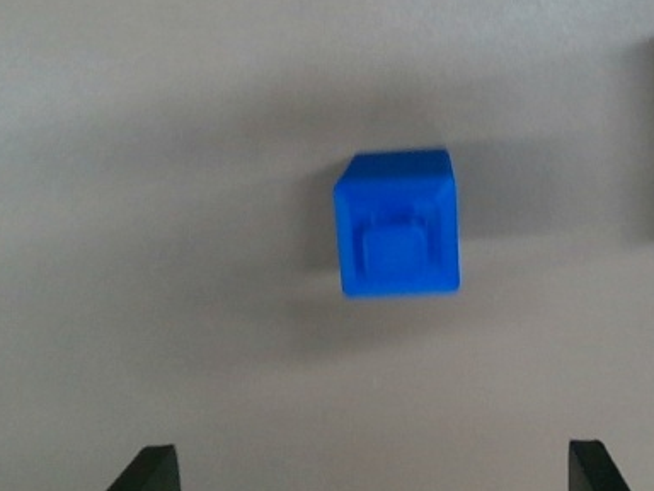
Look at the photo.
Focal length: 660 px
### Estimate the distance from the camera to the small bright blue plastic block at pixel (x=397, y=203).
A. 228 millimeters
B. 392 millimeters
A. 228 millimeters

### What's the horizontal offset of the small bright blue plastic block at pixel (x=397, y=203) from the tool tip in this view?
right: 1 millimeter

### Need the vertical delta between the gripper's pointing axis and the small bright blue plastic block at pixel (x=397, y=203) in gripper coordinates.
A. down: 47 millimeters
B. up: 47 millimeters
B. up: 47 millimeters

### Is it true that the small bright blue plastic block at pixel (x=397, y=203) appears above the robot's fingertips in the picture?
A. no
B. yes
B. yes

